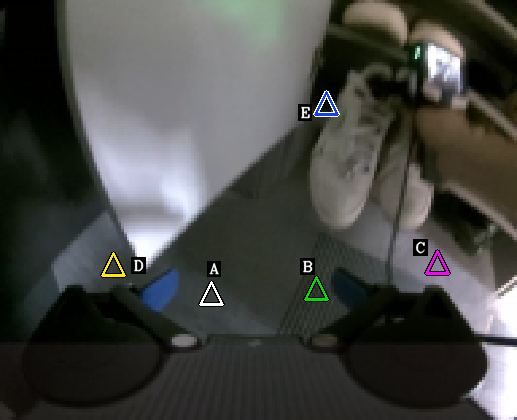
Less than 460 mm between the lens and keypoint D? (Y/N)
Y
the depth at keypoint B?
It's about 414 mm away.
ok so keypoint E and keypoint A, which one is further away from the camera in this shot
keypoint E
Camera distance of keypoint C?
Depth: 491 mm.
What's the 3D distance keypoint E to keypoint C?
498 mm
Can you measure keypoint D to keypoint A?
Roughly 182 mm in a straight line.
